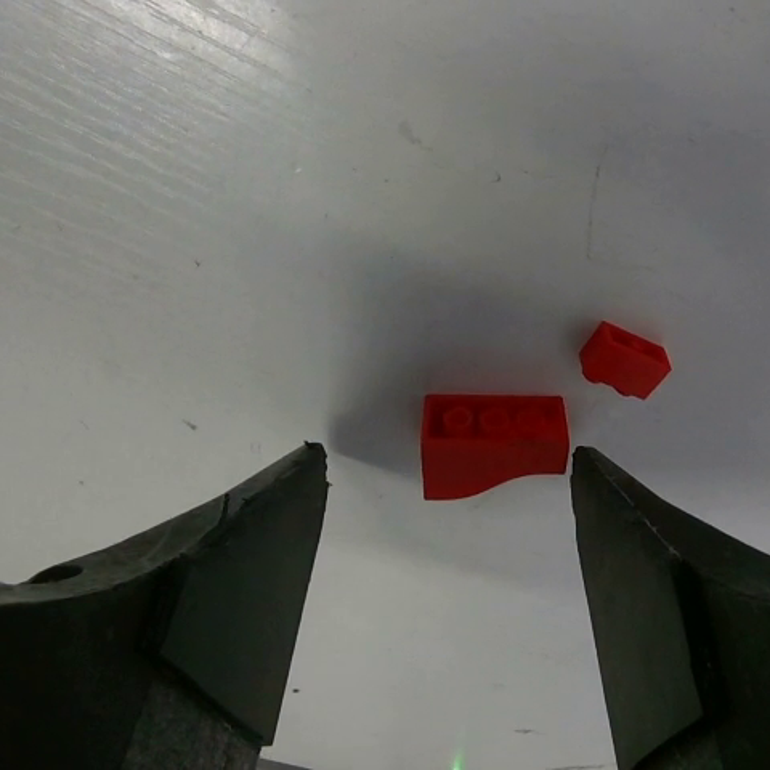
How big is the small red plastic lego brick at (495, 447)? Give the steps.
Real size ≈ 3.2 cm
Edges: (421, 447), (568, 447)
Size in the image = 568 − 421 = 147 px
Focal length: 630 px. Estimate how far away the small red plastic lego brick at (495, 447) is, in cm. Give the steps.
Depth = focal length × real size ÷ size in the image = 630 × 3.2 ÷ 147 = 13.7 cm
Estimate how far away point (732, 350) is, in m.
0.135
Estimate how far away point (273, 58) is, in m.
0.100
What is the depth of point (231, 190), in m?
0.114
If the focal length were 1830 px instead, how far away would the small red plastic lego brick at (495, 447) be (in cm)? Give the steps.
Depth = focal length × real size ÷ size in the image = 1830 × 3.2 ÷ 147 = 39.8 cm
